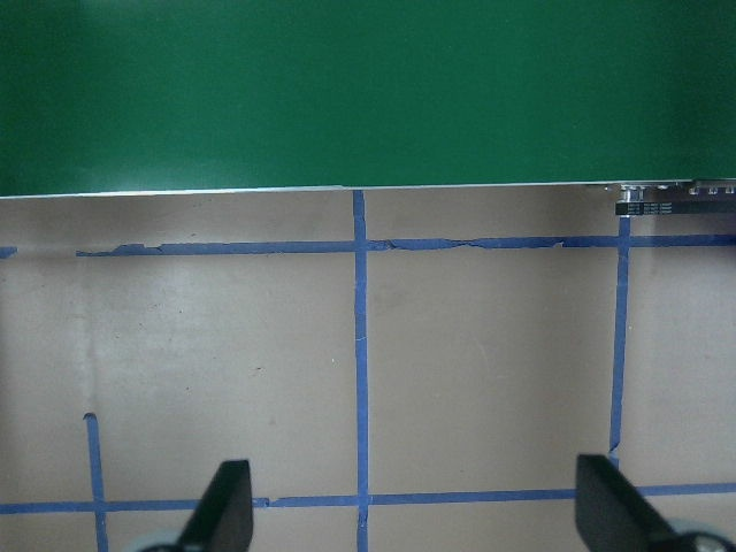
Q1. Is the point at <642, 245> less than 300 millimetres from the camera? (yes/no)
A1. No.

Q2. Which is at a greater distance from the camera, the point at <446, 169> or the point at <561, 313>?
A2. The point at <561, 313>.

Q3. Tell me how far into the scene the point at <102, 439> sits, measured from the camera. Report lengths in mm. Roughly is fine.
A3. 496 millimetres.

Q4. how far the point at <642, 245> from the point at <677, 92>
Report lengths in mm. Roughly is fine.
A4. 142 millimetres.

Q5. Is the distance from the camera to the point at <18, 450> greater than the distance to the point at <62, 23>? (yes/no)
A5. Yes.

